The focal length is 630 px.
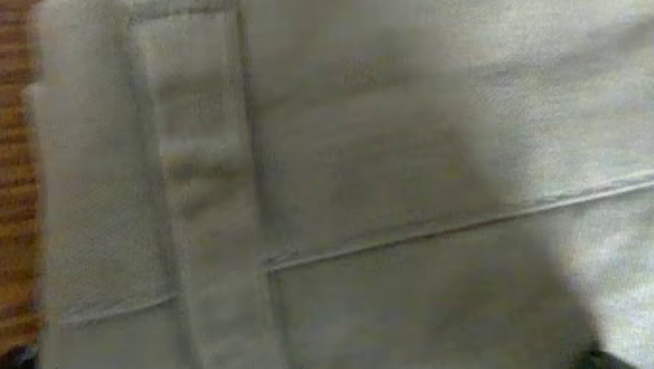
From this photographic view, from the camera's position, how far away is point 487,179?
0.296 feet

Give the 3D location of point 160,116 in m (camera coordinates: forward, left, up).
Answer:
(0.079, 0.021, 0.009)

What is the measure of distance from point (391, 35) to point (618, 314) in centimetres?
5.6

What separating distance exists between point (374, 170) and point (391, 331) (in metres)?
0.023

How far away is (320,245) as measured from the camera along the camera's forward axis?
3.38 inches

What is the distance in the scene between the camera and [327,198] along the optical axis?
86 mm

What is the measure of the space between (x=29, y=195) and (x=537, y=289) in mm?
83

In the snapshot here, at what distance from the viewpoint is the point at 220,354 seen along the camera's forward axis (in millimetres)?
84

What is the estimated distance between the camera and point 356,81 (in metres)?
0.085

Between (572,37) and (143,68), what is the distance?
61 millimetres

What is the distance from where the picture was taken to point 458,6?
0.086 m

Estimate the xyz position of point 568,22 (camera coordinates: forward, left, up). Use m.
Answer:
(0.091, -0.035, 0.024)

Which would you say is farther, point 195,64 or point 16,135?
point 16,135

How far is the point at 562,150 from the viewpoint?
9.2cm

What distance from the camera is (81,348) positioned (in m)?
0.081

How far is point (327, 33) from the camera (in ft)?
0.272

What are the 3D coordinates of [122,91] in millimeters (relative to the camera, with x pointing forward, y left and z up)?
(78, 26, 12)

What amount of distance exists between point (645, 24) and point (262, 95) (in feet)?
0.194

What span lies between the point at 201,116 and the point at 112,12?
0.055 feet

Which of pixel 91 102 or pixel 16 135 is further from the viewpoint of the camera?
pixel 16 135
